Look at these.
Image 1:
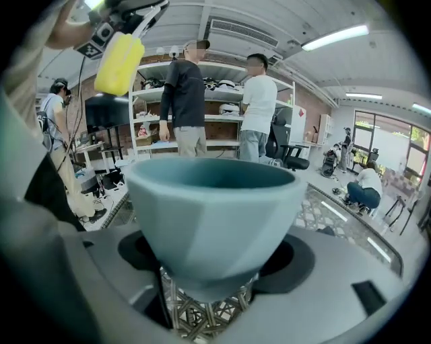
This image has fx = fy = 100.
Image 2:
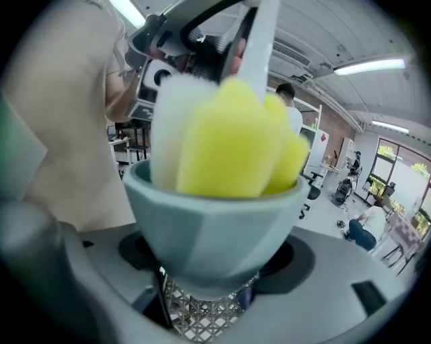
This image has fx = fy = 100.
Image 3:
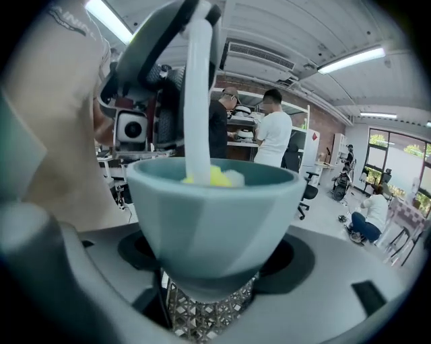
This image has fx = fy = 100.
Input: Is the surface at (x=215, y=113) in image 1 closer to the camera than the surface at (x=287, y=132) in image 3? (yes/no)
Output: no
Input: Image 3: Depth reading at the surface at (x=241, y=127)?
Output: 6.8 ft
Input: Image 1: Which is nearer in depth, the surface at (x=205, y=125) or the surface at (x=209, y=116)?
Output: the surface at (x=209, y=116)
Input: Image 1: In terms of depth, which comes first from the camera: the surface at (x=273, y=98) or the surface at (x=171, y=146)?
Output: the surface at (x=273, y=98)
